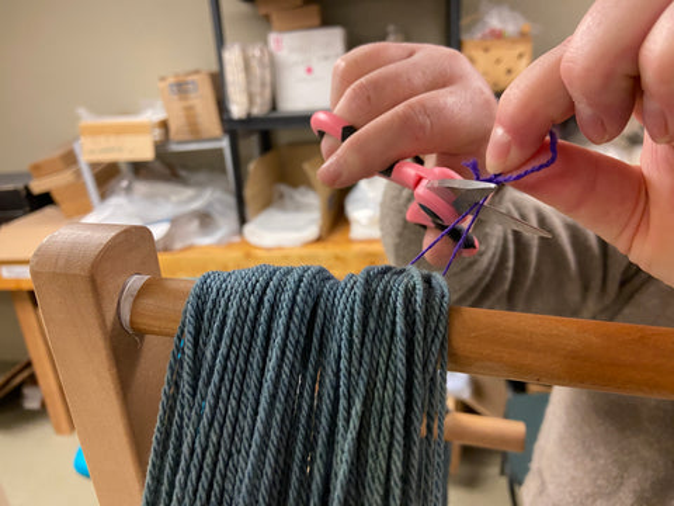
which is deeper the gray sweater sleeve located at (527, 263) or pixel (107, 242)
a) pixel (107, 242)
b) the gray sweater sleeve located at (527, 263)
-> b
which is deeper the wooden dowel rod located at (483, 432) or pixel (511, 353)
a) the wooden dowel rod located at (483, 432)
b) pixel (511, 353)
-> a
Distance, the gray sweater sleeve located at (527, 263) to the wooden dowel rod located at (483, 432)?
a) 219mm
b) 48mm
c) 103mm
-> a
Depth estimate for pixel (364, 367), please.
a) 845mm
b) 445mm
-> b
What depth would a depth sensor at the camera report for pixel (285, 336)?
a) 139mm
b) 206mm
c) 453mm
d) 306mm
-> c
